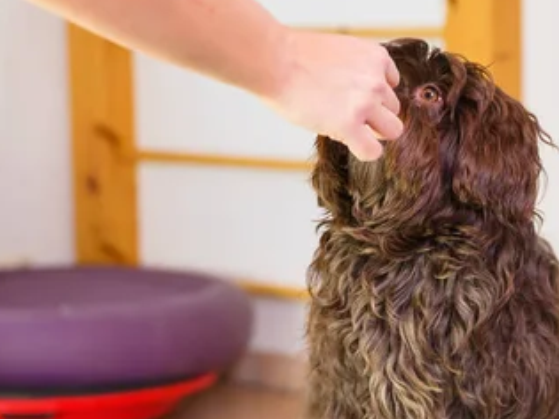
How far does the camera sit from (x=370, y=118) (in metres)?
1.23

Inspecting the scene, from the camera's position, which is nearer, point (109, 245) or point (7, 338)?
point (7, 338)

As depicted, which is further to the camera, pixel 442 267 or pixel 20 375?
pixel 20 375

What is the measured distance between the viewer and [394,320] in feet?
4.95

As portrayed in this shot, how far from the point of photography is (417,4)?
2.94 m

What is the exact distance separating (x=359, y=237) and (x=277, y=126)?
5.60 feet

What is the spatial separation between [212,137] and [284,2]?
0.39 meters

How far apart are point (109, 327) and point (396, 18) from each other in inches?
35.3

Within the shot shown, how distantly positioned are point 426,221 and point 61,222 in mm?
2242

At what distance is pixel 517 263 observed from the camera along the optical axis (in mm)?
1530

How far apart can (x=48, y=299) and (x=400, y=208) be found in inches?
76.3

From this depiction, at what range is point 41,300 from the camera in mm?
3232

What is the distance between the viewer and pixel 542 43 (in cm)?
276

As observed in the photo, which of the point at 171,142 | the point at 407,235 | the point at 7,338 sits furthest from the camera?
the point at 171,142

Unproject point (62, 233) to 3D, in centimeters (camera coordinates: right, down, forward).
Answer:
(-56, 6, 361)

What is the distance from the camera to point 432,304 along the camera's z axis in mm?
1503

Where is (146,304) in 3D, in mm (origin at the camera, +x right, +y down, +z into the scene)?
(-278, 198, 2896)

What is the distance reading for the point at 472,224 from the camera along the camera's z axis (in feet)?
4.90

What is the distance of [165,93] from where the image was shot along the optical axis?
11.1 ft

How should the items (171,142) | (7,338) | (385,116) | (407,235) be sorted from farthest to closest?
(171,142)
(7,338)
(407,235)
(385,116)

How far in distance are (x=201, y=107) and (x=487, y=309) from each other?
191cm

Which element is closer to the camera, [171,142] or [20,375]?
[20,375]

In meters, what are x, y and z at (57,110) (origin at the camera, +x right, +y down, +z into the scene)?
(-0.57, -0.25, 3.55)
